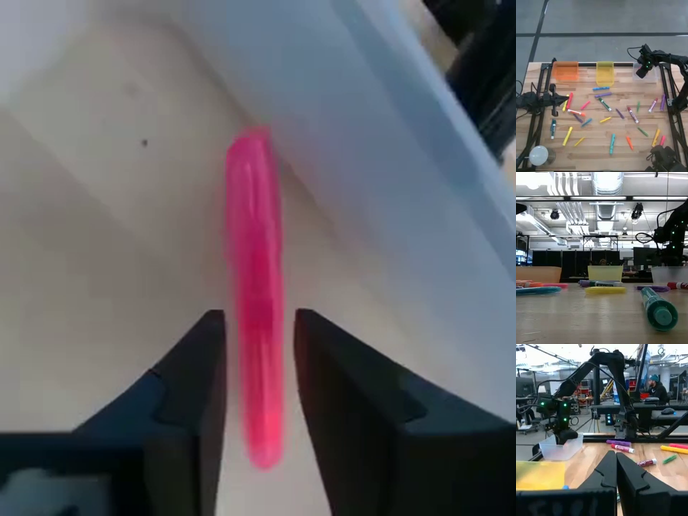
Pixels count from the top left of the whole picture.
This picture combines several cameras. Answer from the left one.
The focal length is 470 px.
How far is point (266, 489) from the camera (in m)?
0.130
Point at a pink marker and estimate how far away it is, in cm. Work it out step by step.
Position in the image: (255, 287)
Edges: (251, 129), (259, 467)
Size in pixels = sqrt((259 - 251)^2 + (467 - 129)^2) = 338 px
Physical size: about 9.1 cm
Distance from the camera = focal length * physical size / size in pixels = 470 * 9.1 / 338 = 12.7 cm
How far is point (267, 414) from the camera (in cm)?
12.6
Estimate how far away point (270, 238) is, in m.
0.121
